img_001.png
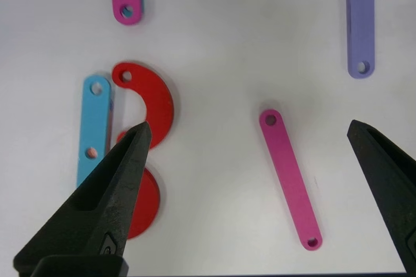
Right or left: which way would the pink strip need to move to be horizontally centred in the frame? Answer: left
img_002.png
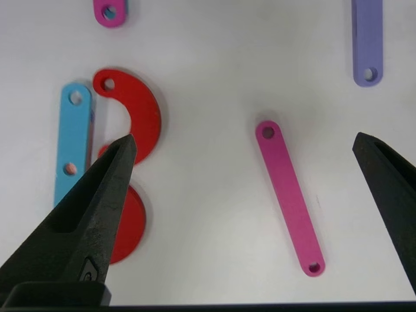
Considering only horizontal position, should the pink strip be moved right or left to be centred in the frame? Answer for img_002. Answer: left
